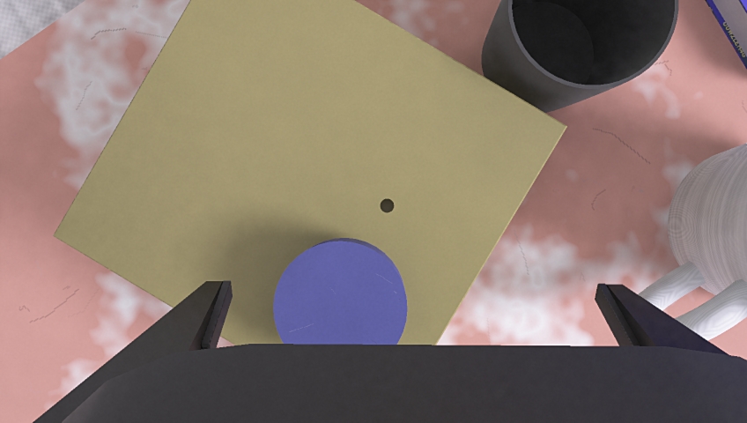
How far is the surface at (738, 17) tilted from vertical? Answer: 0°.
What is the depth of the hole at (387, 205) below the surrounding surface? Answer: 0.5 cm.
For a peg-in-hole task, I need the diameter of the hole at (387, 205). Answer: 0.5 cm.
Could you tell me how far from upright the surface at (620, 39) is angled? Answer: 2°.
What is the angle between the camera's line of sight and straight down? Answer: 1°.
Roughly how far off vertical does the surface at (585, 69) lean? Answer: 89°.
